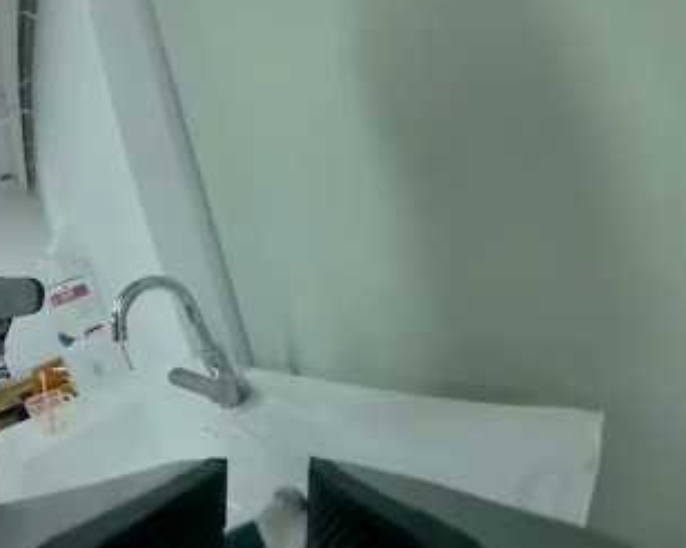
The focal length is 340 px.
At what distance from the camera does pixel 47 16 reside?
871mm

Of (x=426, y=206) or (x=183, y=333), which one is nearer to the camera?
(x=426, y=206)

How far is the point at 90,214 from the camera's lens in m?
1.091

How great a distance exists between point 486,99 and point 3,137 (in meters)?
3.821

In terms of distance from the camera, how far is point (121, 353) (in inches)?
54.48

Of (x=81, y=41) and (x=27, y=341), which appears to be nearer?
(x=81, y=41)

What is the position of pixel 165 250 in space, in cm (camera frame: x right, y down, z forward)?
(-40.8, -5.9, 70.9)

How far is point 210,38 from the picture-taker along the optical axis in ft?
1.951

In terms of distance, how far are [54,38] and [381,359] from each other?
1630 mm

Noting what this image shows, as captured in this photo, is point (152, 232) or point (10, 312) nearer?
point (10, 312)

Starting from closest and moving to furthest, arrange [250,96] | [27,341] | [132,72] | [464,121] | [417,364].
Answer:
[464,121] < [417,364] < [250,96] < [132,72] < [27,341]

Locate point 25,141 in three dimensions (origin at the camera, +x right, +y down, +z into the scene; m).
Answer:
(-2.803, -1.302, 2.105)

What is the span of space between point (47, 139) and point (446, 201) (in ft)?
7.400

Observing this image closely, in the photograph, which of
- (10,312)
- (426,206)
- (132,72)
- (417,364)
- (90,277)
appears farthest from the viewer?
(90,277)

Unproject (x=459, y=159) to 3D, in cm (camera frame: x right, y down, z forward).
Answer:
(14.1, -13.4, 39.7)

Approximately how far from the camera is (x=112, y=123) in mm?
657

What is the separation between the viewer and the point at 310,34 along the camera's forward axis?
46.0 cm

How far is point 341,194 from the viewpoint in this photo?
522 mm

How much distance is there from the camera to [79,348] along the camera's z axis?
1.244m

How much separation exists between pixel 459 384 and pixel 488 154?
0.305 meters

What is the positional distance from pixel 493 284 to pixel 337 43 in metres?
0.387

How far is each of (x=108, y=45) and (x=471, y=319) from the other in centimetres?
98.2

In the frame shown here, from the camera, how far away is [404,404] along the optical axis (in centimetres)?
44.4
